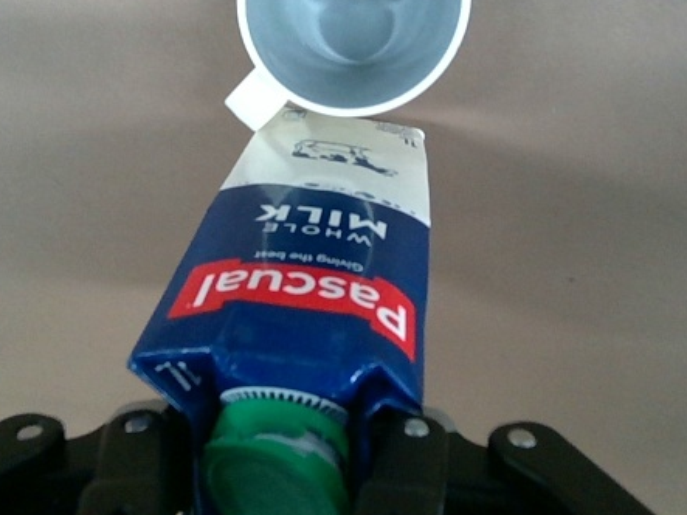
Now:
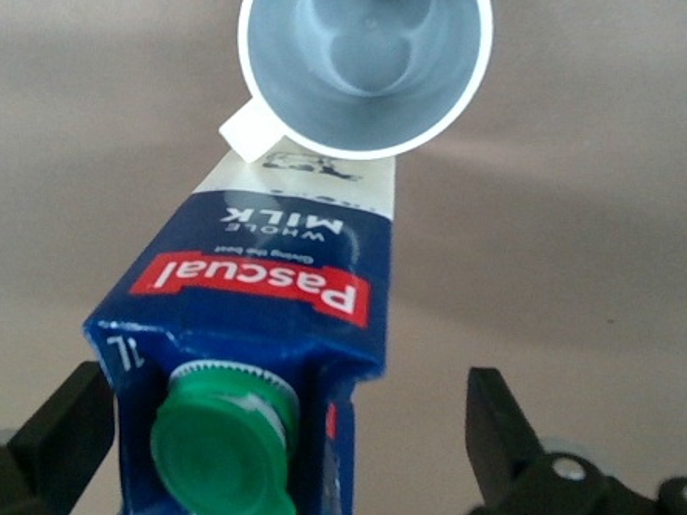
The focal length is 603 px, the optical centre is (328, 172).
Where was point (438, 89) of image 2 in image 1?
[417, 54]
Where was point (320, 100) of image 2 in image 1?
[307, 62]
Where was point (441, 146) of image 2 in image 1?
[415, 109]
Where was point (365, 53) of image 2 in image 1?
[349, 19]
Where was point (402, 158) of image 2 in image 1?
[382, 120]
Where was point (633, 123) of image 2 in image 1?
[596, 91]
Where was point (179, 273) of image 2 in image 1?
moved
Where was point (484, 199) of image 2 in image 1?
[457, 160]
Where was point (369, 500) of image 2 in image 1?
hidden
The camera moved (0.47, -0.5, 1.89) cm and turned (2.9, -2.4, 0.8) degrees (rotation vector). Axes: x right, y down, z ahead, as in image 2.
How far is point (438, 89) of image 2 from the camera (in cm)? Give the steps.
Same point in image 1: (417, 54)
Lens distortion: small
With the camera's turn undone = (417, 54) rotated by (-2.9, 2.4, -0.8) degrees = (441, 83)
Shift in y = 83 - 89 = -6 px, too small to triangulate
Estimated depth ≈ 24.0 cm
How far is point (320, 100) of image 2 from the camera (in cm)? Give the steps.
Same point in image 1: (307, 62)
Lens distortion: small
With the camera's turn undone = (307, 62) rotated by (-2.9, 2.4, -0.8) degrees = (331, 93)
Shift in x = 331 - 320 = 11 px
Pixels from centre = 331 - 328 = 3 px
Depth = (focal length * move right - pixels from centre * move ahead) / shift = (603 * 0.47 - 3 * 1.89) / 11 = (283.41 - 5.67) / 11 = 277.74 / 11 = 25.2 cm
